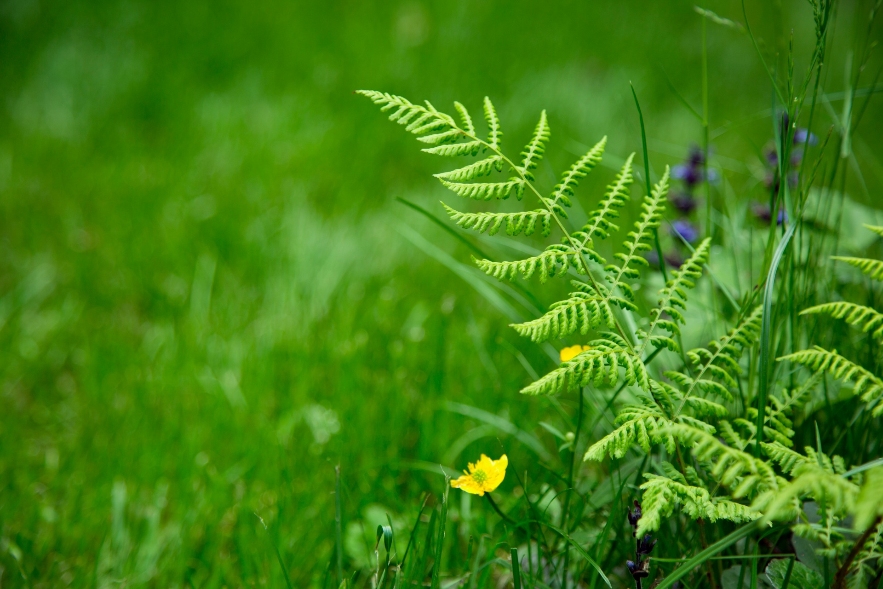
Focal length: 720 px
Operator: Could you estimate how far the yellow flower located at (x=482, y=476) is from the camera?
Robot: 31 cm
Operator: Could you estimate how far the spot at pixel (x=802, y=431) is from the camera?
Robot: 36 cm
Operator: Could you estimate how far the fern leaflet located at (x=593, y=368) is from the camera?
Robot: 27 cm
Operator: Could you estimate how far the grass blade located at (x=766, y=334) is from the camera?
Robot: 28 cm
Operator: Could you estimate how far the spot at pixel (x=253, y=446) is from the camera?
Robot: 45 cm
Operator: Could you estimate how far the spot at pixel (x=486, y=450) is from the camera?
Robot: 44 cm
